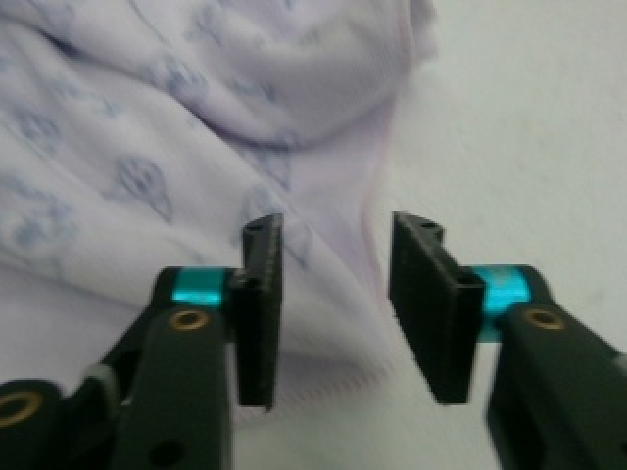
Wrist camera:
The spot at pixel (245, 412) is how far from the towel at pixel (330, 265)? Say it as you would aloud.
Answer: Five centimetres.
The spot at pixel (475, 312) is how far from the spot at pixel (604, 44)? Say it as you would aloud.
Answer: Twenty-seven centimetres.
In three-dimensional space, how far apart are the spot at pixel (531, 380) and the spot at pixel (294, 124)? Say it as you would aloud.
Answer: Twelve centimetres.
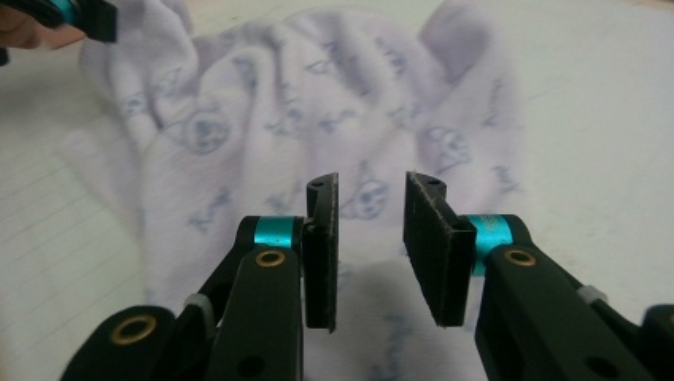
The spot at pixel (582, 215) is how far from the spot at pixel (148, 140)? Say it as you would aloud.
Answer: Twenty-six centimetres.
The spot at pixel (282, 175) is how far from the spot at pixel (207, 186)? Say it as you would aloud.
Answer: Four centimetres.
In three-dimensional space, how far apart are the spot at pixel (77, 110) and the spot at pixel (70, 84)? Say it as you would aloud.
Answer: Five centimetres.
